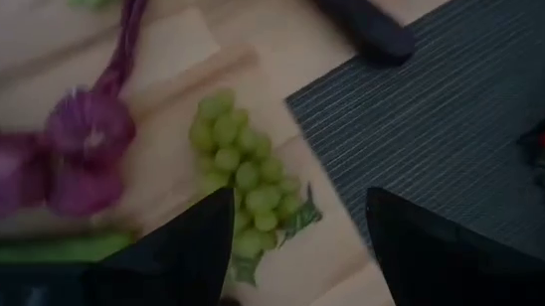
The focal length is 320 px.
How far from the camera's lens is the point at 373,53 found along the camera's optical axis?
27.0cm

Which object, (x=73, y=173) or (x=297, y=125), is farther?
(x=297, y=125)

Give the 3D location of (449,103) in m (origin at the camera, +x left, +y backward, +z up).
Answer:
(-0.173, -0.312, 0.048)

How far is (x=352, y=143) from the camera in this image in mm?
292

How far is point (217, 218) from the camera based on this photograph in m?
0.08

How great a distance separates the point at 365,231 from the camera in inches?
11.80

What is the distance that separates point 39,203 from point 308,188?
0.20 metres

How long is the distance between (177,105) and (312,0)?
0.15 meters

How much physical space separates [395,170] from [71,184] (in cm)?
26.2

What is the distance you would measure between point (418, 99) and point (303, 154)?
12.5 cm

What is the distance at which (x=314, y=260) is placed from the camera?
0.29 metres

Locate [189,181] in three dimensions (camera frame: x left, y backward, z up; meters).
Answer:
(0.068, -0.263, -0.023)

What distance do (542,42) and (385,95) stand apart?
0.19 metres

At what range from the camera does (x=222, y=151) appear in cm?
22.8

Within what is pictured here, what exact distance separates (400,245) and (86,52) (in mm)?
255

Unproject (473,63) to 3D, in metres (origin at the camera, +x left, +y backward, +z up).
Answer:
(-0.201, -0.316, 0.090)

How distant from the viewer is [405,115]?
30.2 centimetres

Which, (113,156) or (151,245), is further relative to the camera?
(113,156)

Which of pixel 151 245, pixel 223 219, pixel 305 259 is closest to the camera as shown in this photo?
pixel 151 245

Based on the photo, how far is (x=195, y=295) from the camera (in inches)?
2.72

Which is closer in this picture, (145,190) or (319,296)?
(145,190)

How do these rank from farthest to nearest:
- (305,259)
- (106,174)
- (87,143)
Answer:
(305,259)
(106,174)
(87,143)

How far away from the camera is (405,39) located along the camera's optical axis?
10.27 inches
